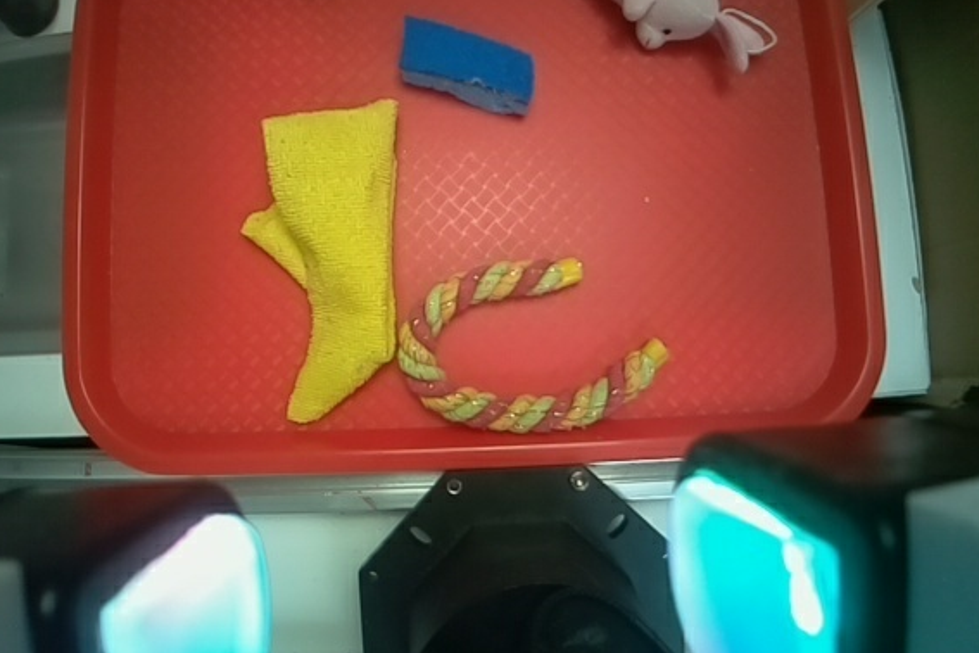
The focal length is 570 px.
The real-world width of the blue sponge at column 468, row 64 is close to 3.2 centimeters.
